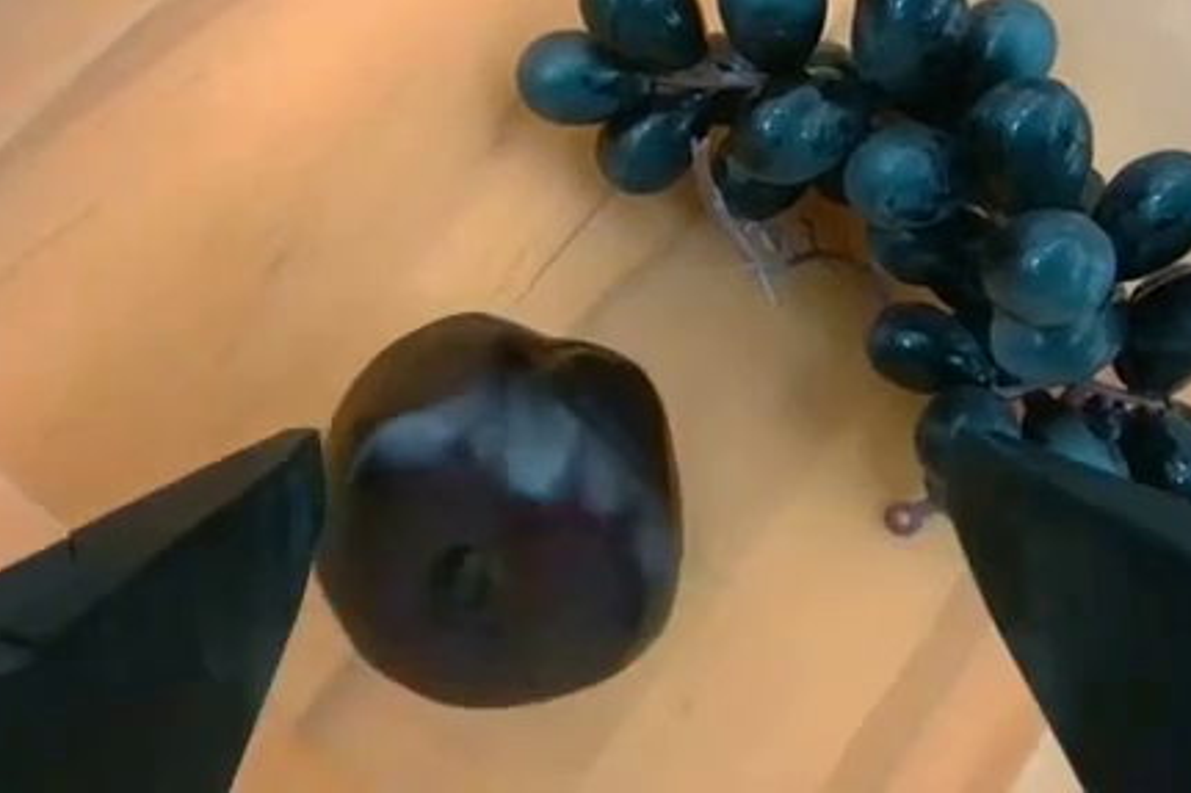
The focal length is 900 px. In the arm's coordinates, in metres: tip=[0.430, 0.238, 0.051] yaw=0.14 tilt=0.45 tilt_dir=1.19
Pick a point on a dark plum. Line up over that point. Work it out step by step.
Dark plum: at (498, 512)
Where the gripper would land: (609, 446)
Offset right in the image ≈ -0.015 m
Offset up in the image ≈ -0.009 m
Image right, in the arm's axes = (cos(yaw), sin(yaw)) = (cos(0.14), sin(0.14)) = (0.990, 0.140)
Image up, in the arm's axes = (-sin(yaw), cos(yaw)) = (-0.140, 0.990)
Move = offset right × image right + offset up × image up = -0.015 × (0.990, 0.140) + (-0.009) × (-0.140, 0.990) = (-0.014, -0.011) m
New position = tip + move = (0.430, 0.238) + (-0.014, -0.011) = (0.416, 0.227) m
Distance to move = √((-0.014)² + (-0.011)²) = 0.018 m
Lined up before moving (within 0.02 m)? 0.018 < 0.02, so yes
